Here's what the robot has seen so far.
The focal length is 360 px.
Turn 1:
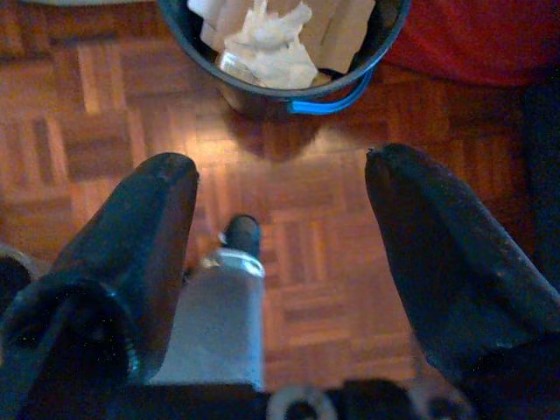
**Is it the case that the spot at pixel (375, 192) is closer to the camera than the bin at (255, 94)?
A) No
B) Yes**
B

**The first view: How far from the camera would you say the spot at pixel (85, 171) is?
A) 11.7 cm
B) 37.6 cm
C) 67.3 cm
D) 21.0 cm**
C

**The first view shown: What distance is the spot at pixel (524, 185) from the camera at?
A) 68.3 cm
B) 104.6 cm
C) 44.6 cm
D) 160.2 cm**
A

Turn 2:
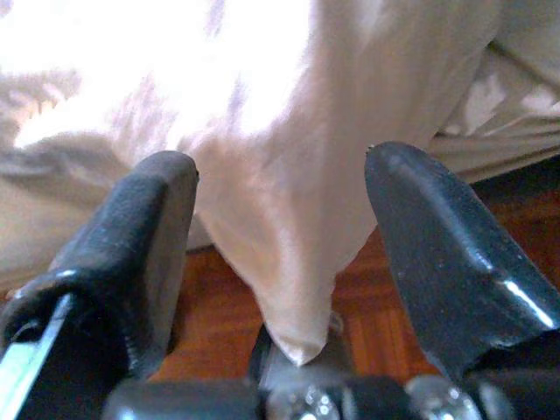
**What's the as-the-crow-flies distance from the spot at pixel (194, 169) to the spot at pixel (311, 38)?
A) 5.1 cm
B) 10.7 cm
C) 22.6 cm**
A

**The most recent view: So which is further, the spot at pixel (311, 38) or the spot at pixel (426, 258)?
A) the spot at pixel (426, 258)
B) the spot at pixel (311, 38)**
B

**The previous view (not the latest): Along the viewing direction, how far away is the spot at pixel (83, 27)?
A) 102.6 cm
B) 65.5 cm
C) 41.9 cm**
B

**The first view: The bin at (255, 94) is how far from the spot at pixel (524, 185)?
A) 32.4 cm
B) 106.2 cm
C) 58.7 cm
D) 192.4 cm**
C

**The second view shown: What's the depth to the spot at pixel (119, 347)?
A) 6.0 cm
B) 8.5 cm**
A

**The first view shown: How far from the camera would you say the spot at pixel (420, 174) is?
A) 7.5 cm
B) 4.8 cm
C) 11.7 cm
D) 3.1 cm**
A

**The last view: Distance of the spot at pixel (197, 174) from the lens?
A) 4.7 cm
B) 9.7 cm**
B

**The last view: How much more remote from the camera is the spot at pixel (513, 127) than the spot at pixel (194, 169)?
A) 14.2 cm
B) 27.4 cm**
A

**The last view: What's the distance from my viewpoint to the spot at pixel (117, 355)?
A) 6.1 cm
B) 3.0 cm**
A

